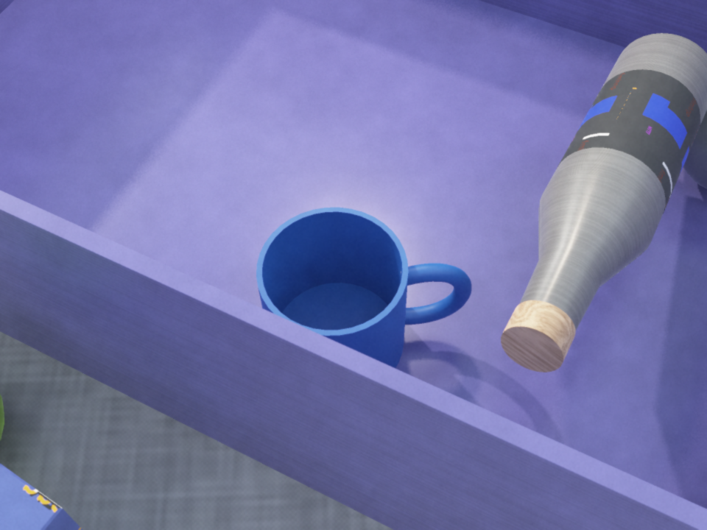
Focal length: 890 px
**Question:** How far away from the viewer does the bottle at column 609, row 191 sit (inches)? A rough figure will do.
**Answer:** 17 inches.

**Question:** Estimate how far from the lens point column 308, row 18 is. Give it in inches. A rough figure will do.
**Answer:** 26 inches.

**Question:** Tell me how far into the scene the mug at column 350, row 281 sits, measured from the camera. Give it in inches. A rough figure will do.
**Answer:** 21 inches.

**Question:** what depth is point column 516, row 29 at
Give it in inches. A rough figure will do.
**Answer:** 26 inches.

**Question:** I'd like to know how much farther point column 399, row 17 is than point column 460, row 255 from where the camera is. Give it in inches. A rough figure will do.
**Answer:** 5 inches.

**Question:** How far from point column 516, row 29 is the mug at column 350, row 281 (inches)? A rough figure will do.
**Answer:** 10 inches.

**Question:** How far would I have to move to get from point column 399, row 17 to the bottle at column 609, row 191 in a straight line (inches)? A rough figure will do.
**Answer:** 12 inches.

**Question:** Which of these is closer to the viewer: point column 281, row 397 or point column 385, row 169?
**Answer:** Point column 281, row 397.

